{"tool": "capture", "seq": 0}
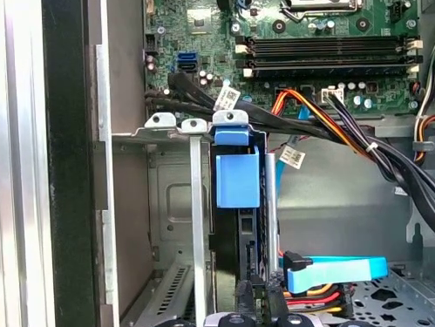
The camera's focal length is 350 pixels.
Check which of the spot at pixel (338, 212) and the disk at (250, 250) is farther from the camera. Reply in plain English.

I'd go with the spot at pixel (338, 212).

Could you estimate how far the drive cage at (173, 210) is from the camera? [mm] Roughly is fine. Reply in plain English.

About 328mm from the camera.

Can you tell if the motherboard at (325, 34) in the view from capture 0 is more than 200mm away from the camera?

yes

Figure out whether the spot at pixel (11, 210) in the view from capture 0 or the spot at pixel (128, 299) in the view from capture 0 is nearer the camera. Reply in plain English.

The spot at pixel (128, 299) in the view from capture 0 sits closer.

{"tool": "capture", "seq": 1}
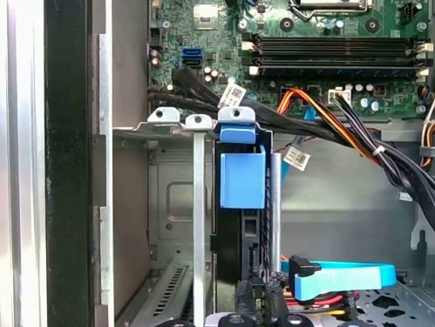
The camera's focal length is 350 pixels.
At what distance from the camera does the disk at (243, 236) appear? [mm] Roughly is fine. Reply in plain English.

About 169mm from the camera.

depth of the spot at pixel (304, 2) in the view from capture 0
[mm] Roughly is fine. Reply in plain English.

Looks like 298mm.

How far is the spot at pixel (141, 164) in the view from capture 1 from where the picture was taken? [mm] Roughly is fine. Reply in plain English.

Around 298mm.

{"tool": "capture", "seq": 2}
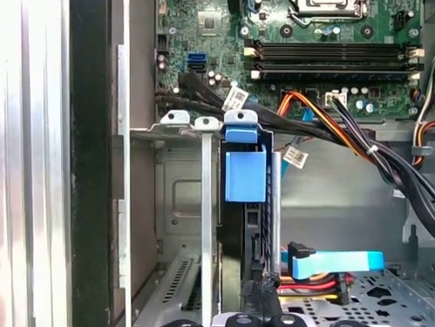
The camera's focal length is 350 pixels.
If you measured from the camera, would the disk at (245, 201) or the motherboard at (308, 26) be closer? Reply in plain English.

The closer one is the disk.

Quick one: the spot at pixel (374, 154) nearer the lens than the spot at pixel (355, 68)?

yes

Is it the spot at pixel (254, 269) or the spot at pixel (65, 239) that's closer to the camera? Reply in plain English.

That's the spot at pixel (254, 269).

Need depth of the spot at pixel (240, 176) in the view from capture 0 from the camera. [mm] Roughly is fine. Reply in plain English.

Close to 170mm.

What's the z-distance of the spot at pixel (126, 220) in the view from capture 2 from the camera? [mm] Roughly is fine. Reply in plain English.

Somewhere near 174mm.

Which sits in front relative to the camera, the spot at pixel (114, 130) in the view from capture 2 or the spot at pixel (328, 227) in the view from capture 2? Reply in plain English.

The spot at pixel (114, 130) in the view from capture 2 is the nearer one.

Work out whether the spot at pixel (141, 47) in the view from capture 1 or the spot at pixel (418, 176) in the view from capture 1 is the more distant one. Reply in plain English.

The spot at pixel (141, 47) in the view from capture 1 is further.

